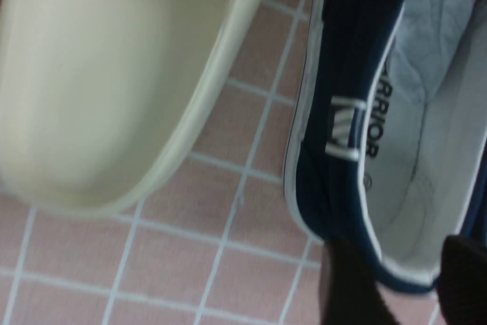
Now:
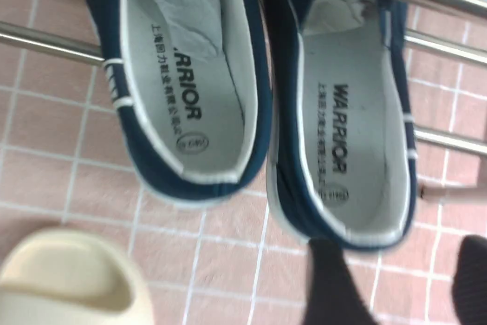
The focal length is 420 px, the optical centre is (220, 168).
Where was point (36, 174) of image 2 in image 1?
out of view
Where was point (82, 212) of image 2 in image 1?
out of view
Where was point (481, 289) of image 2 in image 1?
on the gripper
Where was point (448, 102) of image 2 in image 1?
out of view
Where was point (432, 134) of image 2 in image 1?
out of view
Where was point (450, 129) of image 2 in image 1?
out of view
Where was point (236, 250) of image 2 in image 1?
out of view
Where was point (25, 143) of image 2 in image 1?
out of view
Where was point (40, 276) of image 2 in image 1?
out of view
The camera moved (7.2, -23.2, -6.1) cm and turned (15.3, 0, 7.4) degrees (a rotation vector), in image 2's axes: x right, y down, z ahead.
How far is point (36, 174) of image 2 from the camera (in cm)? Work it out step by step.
Match in image 1: out of view, so can't triangulate
Depth by eye ~ 28.7 cm
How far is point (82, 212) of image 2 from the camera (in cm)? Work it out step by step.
Match in image 1: out of view, so can't triangulate
Depth by eye ~ 29.3 cm
